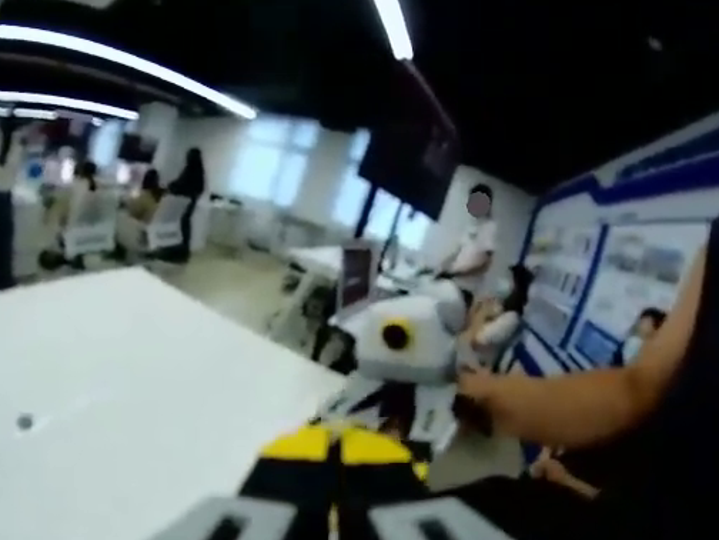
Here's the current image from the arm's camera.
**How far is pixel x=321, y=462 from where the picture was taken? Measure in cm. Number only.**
7.4

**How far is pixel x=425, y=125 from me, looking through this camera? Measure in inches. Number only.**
32.1

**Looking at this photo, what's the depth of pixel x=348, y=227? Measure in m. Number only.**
4.424

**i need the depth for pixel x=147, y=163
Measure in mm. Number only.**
2670

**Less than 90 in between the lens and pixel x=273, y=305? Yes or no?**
no

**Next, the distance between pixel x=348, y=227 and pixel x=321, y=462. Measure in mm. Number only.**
4405

